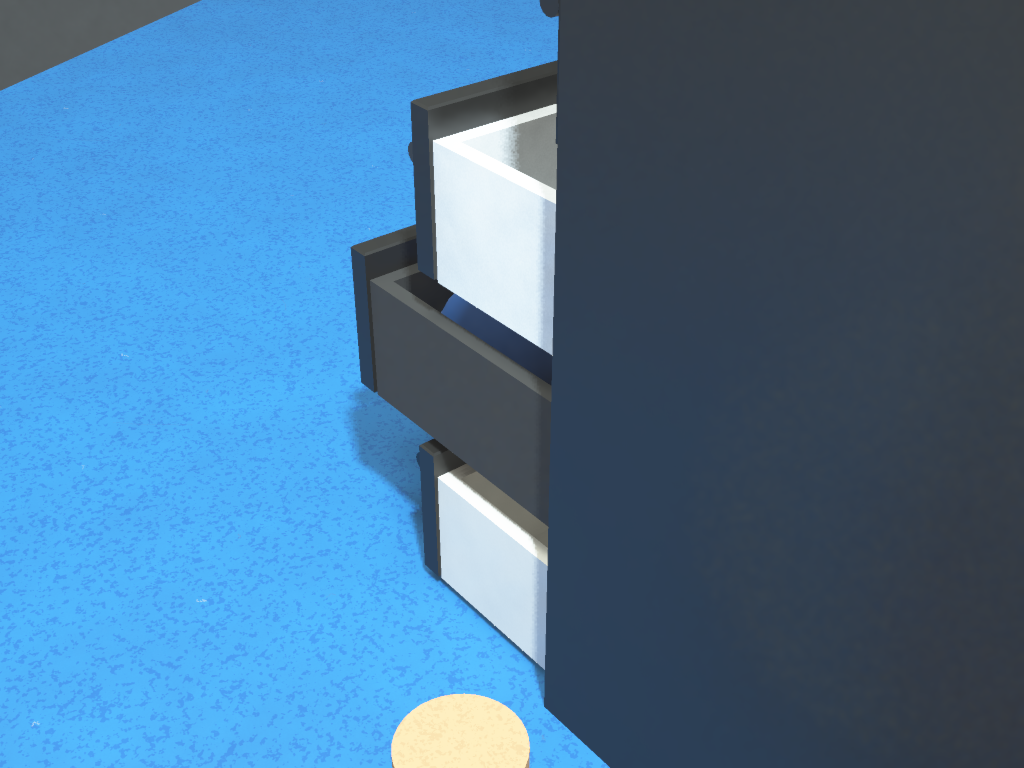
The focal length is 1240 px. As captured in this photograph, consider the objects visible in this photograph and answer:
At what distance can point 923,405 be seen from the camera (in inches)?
13.38

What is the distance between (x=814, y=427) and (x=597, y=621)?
0.172 m

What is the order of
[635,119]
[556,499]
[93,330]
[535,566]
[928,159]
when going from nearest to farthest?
1. [928,159]
2. [635,119]
3. [556,499]
4. [535,566]
5. [93,330]

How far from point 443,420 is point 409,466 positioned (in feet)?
0.513

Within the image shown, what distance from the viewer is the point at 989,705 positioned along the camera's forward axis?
359 millimetres

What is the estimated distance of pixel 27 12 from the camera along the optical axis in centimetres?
270.3

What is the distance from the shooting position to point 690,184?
381 mm

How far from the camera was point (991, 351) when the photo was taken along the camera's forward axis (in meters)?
0.316

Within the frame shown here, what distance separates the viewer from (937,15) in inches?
11.62

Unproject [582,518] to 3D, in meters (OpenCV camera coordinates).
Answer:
(0.028, 0.054, 0.496)

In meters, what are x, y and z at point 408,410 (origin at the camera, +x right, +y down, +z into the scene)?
(-0.051, 0.013, 0.606)

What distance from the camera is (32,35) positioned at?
2.731m

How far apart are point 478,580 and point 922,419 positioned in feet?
1.022

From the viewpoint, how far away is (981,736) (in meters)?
0.366

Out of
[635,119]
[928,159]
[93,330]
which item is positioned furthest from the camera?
[93,330]

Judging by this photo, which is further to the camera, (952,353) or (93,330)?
(93,330)

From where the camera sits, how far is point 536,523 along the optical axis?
0.662m

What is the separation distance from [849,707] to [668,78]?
0.211 m

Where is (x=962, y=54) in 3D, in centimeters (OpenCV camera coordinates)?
(10.7, -7.8, 29.4)

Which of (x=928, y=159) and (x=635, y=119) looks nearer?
(x=928, y=159)

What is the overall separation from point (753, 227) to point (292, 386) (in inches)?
19.24

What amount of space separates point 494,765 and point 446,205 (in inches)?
11.63
